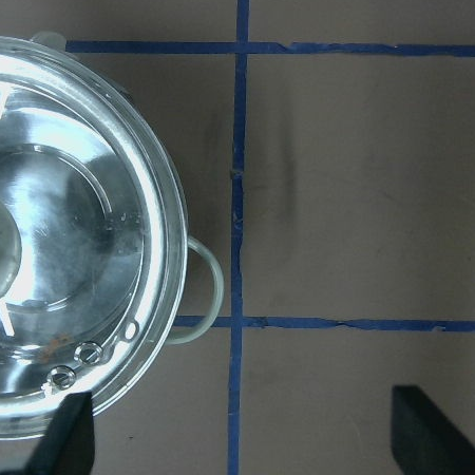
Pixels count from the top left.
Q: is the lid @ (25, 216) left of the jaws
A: yes
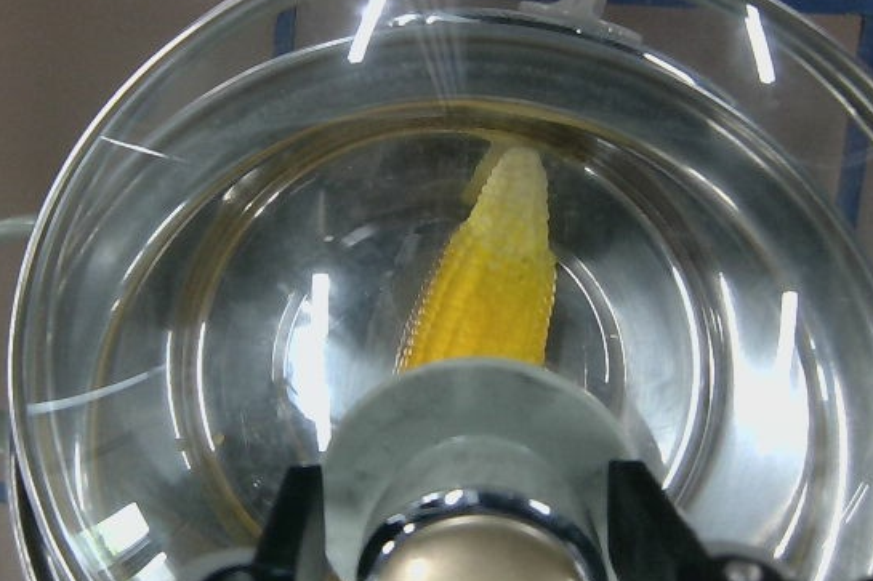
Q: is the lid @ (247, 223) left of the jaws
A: yes
